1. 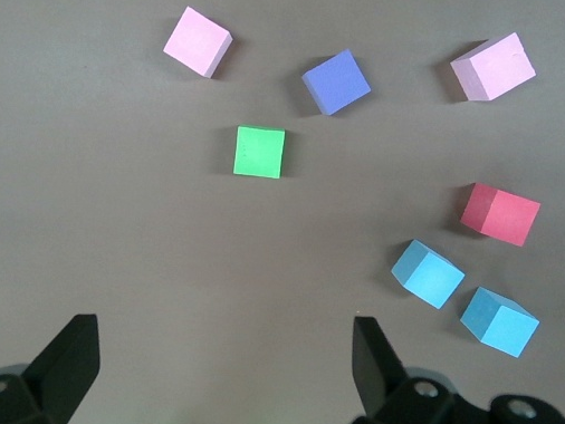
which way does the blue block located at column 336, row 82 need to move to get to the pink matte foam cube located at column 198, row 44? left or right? left
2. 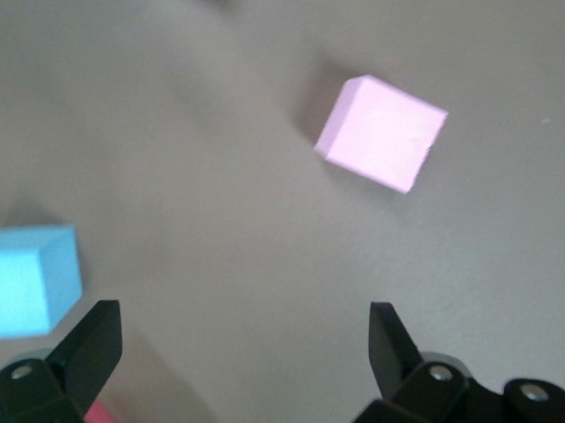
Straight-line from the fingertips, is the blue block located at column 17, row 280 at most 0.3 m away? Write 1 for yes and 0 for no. 1
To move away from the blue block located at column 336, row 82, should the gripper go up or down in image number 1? down
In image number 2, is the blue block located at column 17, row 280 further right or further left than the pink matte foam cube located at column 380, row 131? left
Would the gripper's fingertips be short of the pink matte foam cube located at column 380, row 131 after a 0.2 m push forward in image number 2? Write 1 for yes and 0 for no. 0
